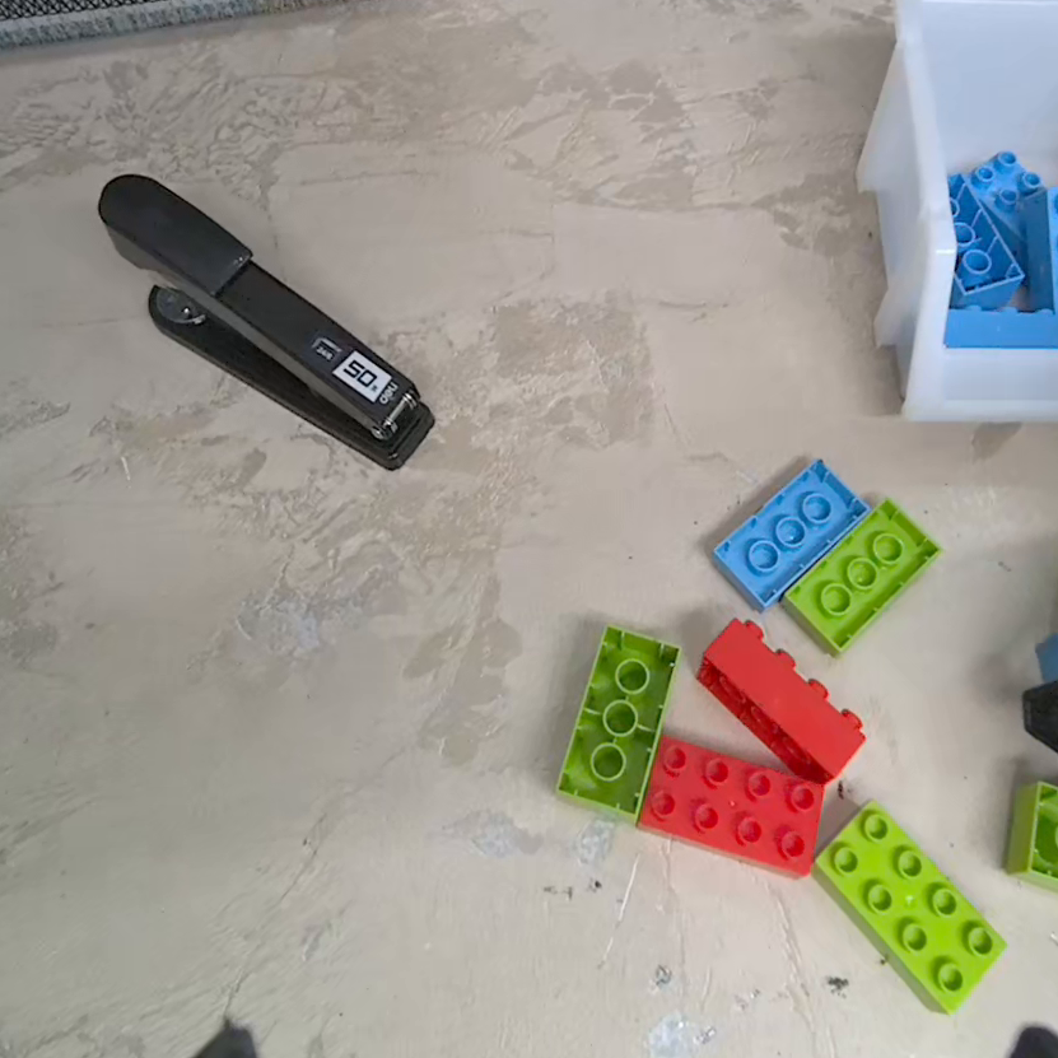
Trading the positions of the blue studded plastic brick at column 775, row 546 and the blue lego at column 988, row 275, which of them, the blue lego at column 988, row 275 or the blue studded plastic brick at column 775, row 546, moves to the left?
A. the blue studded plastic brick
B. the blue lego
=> B. the blue lego
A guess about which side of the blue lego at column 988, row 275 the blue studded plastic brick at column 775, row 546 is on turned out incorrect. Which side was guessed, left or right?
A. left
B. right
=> B. right
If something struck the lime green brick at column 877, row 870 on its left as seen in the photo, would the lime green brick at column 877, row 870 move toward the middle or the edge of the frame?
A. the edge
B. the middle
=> A. the edge
